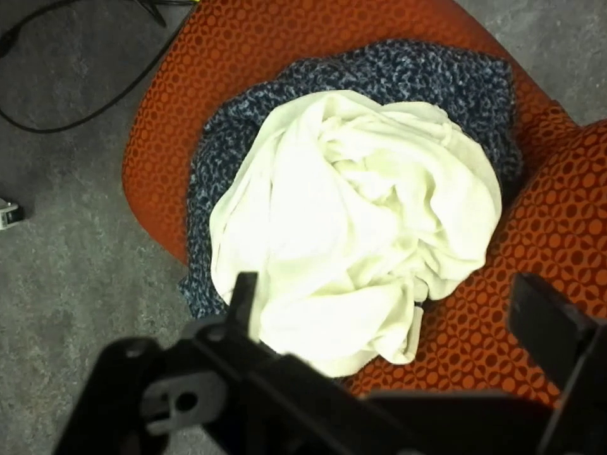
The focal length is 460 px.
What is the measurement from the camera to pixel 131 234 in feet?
4.12

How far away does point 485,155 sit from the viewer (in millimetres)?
484

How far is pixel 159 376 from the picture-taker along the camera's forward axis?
0.345 feet

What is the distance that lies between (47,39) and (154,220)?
0.71m

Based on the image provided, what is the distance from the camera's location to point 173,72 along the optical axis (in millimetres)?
633

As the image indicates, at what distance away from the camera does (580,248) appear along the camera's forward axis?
1.285ft

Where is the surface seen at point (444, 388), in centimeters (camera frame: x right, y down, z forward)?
(13.6, 15.6, 45.2)

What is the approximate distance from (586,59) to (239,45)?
0.82m

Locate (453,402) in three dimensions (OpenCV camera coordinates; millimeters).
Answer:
(30, 36, 95)

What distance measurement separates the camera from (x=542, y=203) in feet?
1.47

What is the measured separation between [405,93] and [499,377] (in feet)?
0.96

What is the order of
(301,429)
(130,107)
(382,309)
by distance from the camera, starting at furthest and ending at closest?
(130,107)
(382,309)
(301,429)

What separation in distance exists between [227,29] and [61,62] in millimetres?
709

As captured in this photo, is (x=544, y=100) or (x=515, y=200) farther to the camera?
(x=544, y=100)

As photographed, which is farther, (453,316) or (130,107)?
(130,107)

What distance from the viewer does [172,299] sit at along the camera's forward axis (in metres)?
1.32

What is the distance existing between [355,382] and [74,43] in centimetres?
102.0

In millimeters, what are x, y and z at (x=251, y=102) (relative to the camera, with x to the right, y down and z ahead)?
(-61, -145, 536)

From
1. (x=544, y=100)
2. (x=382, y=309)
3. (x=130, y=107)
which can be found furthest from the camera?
(x=130, y=107)

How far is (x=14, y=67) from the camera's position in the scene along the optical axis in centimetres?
111.3

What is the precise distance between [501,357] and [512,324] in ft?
0.96

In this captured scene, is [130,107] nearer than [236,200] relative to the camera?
No

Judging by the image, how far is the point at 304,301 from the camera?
1.564ft
